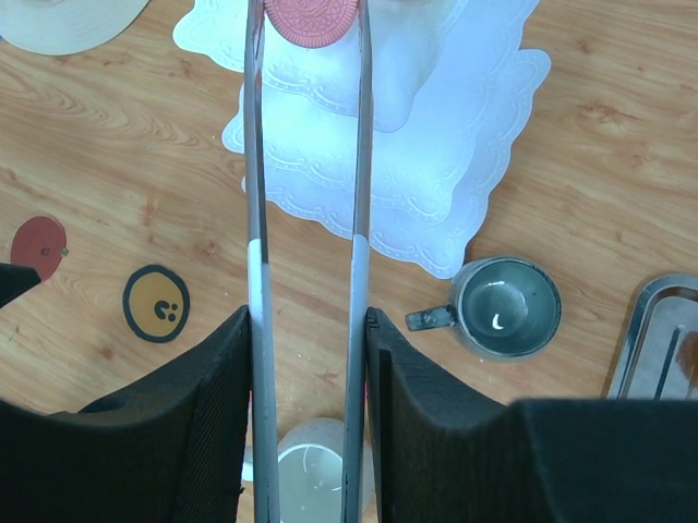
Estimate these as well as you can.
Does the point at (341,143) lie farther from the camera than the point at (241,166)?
no
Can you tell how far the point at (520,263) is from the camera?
roughly 15.1 inches
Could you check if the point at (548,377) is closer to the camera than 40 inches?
yes
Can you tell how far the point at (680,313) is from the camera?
roughly 17.1 inches
